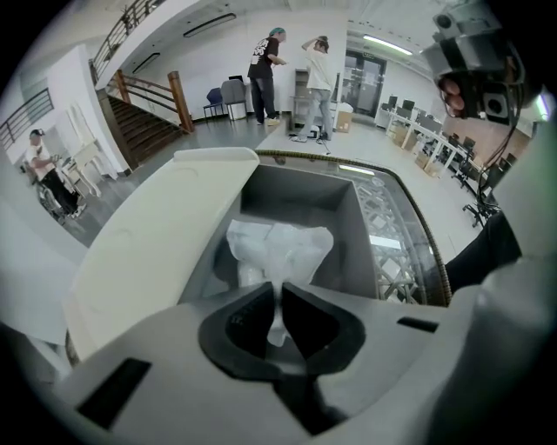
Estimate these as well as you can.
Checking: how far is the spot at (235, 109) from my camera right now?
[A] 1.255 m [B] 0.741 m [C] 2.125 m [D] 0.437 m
[C] 2.125 m
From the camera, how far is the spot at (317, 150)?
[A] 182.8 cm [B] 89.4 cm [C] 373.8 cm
[A] 182.8 cm
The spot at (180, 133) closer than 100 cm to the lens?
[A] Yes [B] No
[B] No
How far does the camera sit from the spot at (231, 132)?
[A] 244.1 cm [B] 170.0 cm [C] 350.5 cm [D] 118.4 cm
[B] 170.0 cm
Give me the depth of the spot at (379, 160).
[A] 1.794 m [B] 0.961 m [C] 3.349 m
[A] 1.794 m
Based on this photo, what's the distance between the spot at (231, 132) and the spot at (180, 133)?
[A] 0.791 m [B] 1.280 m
[B] 1.280 m
